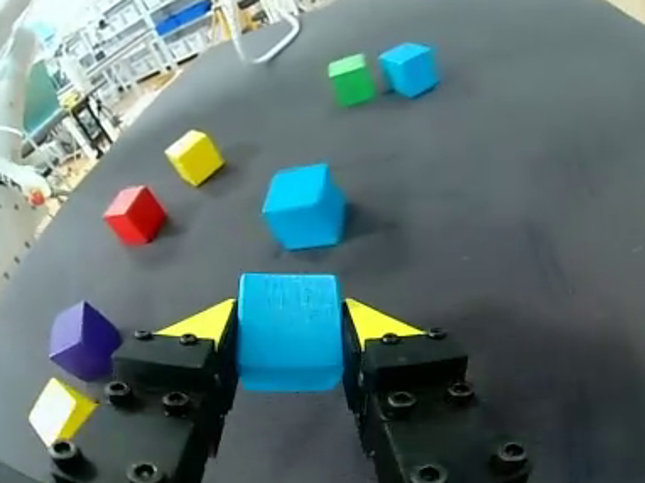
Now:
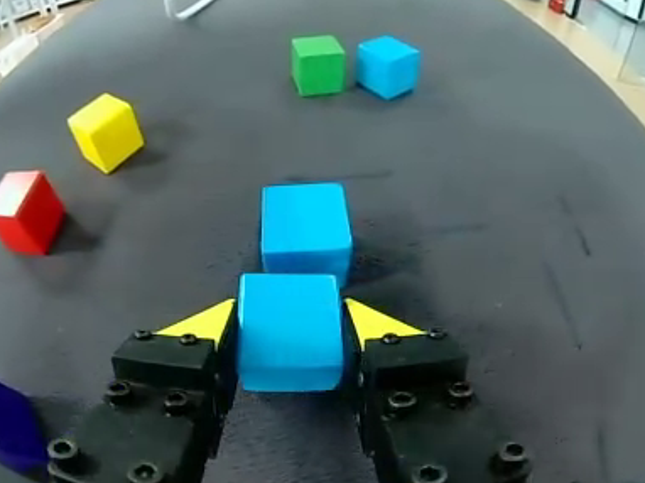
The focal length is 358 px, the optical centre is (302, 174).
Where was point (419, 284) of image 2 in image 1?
[399, 239]
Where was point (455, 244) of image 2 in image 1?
[440, 205]
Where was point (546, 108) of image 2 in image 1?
[573, 71]
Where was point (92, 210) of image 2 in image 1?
[183, 211]
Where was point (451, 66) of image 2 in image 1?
[482, 54]
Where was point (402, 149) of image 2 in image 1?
[414, 135]
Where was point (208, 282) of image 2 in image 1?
[248, 247]
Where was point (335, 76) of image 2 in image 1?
[363, 86]
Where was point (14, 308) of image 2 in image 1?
[122, 278]
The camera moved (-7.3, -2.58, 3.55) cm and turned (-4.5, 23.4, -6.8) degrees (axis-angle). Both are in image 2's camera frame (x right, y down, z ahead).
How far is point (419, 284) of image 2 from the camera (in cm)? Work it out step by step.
Same point in image 1: (399, 239)
Lens distortion: too large to triangulate
Depth by eye ≈ 13.4 cm
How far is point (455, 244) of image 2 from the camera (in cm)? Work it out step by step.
Same point in image 1: (440, 205)
Lens distortion: too large to triangulate
Depth by eye ≈ 14.7 cm
